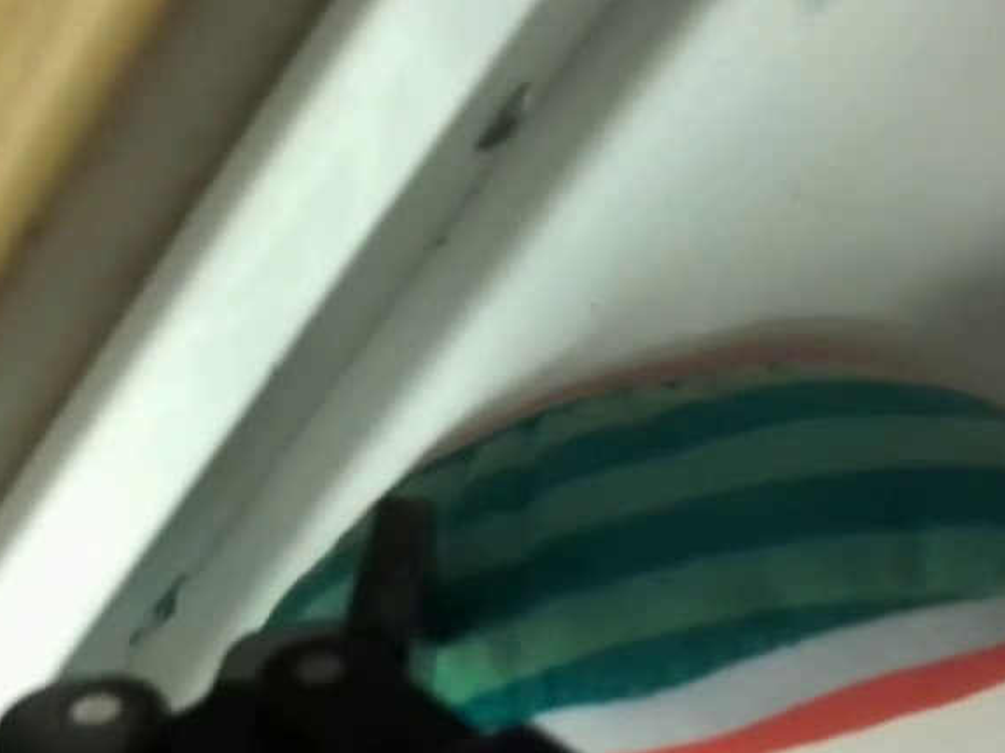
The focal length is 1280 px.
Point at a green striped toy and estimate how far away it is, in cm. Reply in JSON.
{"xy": [773, 552], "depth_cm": 15.6}
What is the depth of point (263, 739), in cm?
11.3
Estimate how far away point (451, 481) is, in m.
0.180
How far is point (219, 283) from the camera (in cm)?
9.9
